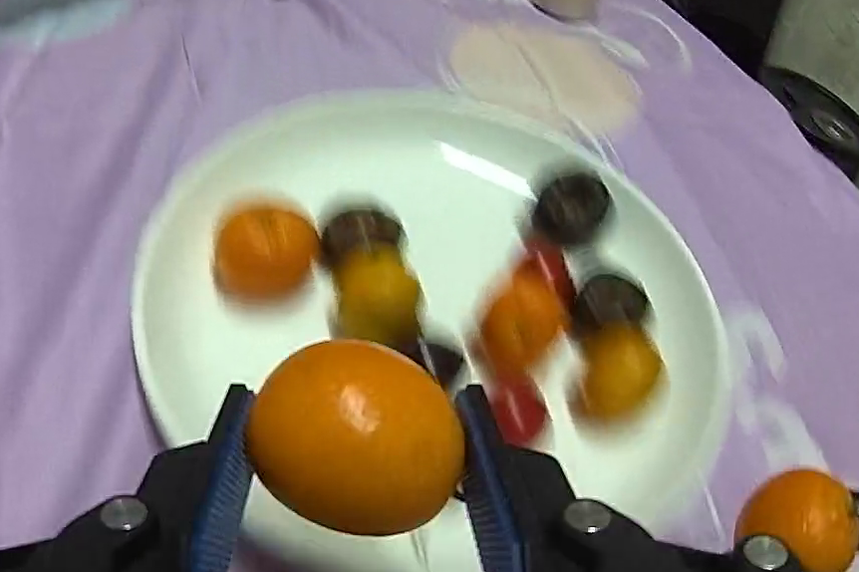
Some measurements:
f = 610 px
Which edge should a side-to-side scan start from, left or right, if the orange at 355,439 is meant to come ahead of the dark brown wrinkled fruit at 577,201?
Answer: Left.
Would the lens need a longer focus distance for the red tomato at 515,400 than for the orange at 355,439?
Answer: Yes.
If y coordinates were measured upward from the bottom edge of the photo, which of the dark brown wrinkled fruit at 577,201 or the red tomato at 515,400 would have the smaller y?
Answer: The red tomato.
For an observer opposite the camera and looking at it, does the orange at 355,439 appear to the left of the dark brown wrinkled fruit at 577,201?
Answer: No.
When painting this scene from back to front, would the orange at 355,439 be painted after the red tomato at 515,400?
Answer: Yes.
